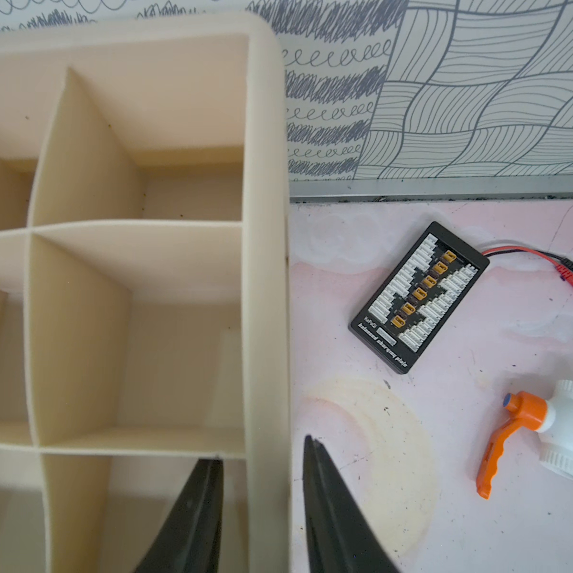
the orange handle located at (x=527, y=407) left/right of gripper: right
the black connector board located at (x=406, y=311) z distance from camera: 32 cm
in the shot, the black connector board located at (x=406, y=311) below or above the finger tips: above
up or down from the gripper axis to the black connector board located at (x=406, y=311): down
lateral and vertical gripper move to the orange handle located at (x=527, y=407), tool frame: right by 23 cm / down by 13 cm
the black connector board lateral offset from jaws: right by 14 cm
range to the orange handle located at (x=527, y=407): 28 cm
